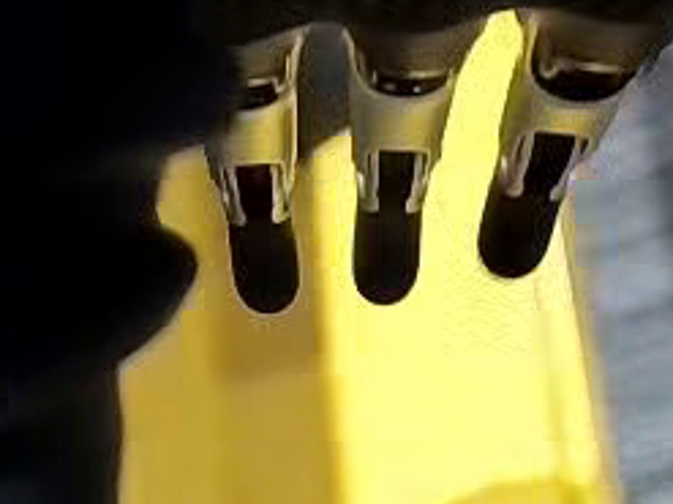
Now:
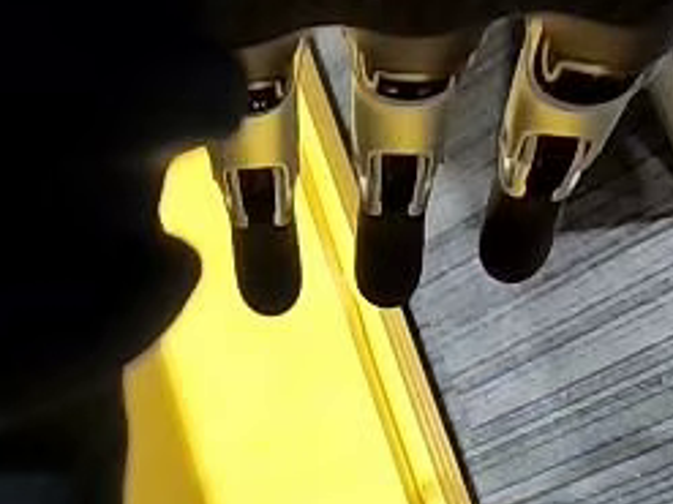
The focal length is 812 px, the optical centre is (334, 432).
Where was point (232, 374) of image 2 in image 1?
[420, 457]
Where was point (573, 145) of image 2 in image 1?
on the gripper
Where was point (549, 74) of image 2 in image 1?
on the gripper
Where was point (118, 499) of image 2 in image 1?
on the gripper
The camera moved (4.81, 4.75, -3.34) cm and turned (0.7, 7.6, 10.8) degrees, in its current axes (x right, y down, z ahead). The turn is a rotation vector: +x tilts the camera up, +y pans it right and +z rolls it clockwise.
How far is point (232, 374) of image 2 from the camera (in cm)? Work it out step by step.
Same point in image 1: (420, 457)
Lens distortion: small
Without the rotation = (420, 457) rotated by (-0.7, -7.6, -10.8) degrees = (317, 460)
Shift in y = 460 - 374 = 86 px
Pixels from centre = 460 - 432 = 28 px
Depth = (focal length × move down - pixels from centre × move ahead) / shift = (812 × 4.75 - 28 × (-3.34)) / 86 = (3857 - (-93.52)) / 86 = 3950.52 / 86 = 45.9 cm
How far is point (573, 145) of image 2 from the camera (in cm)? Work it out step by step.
Same point in image 1: it moves with the camera, so can't triangulate
Depth ≈ 12.5 cm
